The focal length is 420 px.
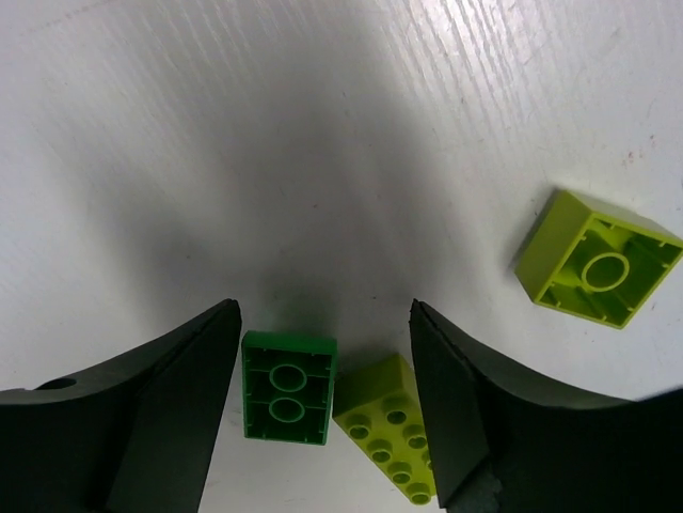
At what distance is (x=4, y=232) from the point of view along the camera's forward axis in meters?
0.146

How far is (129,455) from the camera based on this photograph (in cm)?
7.3

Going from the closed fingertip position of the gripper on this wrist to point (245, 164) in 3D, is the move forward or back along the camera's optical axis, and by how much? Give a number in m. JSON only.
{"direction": "back", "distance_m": 0.019}

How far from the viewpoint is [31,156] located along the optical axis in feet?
0.433

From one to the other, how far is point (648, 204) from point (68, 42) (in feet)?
0.592

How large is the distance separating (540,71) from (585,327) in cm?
9.6

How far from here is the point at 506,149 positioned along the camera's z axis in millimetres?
125

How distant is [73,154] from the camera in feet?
0.430

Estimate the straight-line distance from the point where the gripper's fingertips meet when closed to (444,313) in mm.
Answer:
45

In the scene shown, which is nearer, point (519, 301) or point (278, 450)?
point (519, 301)

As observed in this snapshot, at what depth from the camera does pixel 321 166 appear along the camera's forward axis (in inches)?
5.12

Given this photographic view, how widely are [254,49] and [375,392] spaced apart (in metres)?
0.121

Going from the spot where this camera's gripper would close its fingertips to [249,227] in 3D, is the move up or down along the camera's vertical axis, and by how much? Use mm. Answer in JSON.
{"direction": "up", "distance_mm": 29}

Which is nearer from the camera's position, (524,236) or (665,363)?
(524,236)

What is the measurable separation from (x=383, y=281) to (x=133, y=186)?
0.295ft

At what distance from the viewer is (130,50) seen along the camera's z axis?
0.381 ft

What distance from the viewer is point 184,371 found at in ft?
0.317

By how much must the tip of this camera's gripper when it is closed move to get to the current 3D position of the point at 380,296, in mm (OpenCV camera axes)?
(20, -4, 4)

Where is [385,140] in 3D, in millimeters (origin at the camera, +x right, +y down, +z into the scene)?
(13, -37, 126)

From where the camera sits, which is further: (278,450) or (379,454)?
(278,450)

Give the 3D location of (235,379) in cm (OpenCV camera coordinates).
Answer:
(-4.5, 4.9, 17.6)

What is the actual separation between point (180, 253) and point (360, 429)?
0.308 ft

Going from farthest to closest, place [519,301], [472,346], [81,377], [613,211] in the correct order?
[519,301]
[613,211]
[472,346]
[81,377]

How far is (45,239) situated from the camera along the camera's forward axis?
147 millimetres

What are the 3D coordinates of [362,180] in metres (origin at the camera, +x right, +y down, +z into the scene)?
(0.006, -0.026, 0.132)

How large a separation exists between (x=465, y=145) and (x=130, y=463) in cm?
11.5

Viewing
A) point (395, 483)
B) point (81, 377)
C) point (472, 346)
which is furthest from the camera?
point (395, 483)
